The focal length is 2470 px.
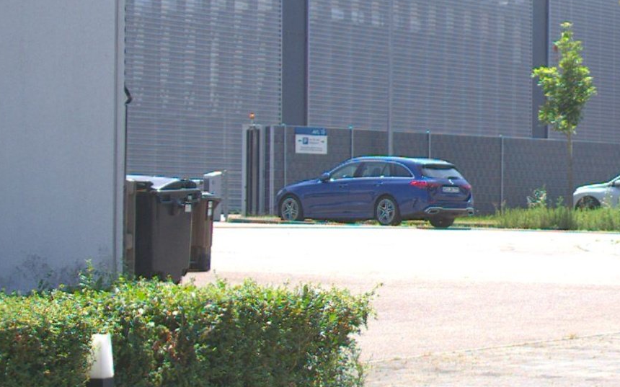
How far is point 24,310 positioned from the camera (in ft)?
29.0

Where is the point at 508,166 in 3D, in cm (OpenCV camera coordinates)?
(486, -65, 6025)

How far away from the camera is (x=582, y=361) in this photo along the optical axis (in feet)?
58.9

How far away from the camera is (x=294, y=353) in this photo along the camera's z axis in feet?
31.2

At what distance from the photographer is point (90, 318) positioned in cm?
862

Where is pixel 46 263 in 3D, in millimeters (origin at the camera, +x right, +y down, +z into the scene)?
(-1077, 284, 10197)

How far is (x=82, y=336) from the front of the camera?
27.5ft

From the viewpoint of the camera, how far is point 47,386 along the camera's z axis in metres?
8.25

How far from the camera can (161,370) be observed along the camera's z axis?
890 centimetres

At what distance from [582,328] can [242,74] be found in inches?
2077

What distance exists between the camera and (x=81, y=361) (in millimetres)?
8371

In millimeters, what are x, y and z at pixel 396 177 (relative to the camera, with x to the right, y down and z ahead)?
(1789, -330, 51153)

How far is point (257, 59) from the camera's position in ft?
245
